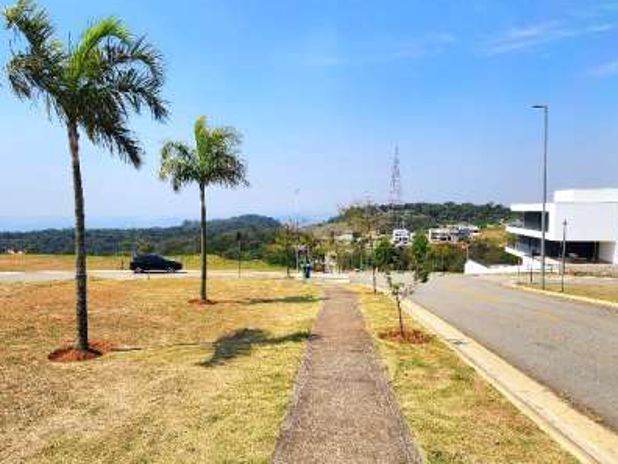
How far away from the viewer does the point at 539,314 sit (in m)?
18.8

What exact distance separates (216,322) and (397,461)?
9610 millimetres

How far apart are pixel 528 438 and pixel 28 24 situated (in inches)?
459

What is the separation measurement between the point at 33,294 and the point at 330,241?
141ft

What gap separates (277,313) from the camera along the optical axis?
16.2m

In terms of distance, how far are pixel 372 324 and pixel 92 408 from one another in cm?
922

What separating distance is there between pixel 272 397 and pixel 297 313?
8799 millimetres

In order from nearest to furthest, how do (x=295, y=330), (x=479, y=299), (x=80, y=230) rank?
(x=80, y=230)
(x=295, y=330)
(x=479, y=299)

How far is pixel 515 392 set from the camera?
8.33m

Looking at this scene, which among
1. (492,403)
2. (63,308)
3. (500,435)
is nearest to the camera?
(500,435)

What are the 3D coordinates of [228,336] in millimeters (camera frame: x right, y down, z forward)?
(-2219, 2861, 12078)

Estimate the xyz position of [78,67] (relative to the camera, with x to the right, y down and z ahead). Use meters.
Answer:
(-4.92, -3.47, 9.34)

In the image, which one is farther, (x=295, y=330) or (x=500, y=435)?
(x=295, y=330)

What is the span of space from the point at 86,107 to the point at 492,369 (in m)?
10.4

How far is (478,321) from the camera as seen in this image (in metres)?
16.7

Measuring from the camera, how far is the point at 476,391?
323 inches

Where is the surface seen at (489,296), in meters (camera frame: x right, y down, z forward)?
(9.91, 3.62, 25.96)

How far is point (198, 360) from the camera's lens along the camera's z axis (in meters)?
9.60

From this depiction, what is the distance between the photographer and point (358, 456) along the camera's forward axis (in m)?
5.42

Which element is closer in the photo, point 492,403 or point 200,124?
point 492,403

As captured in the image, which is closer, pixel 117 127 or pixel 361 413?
pixel 361 413

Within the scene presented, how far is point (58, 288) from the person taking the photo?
21.6 meters

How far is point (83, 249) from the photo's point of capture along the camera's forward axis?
31.2 feet
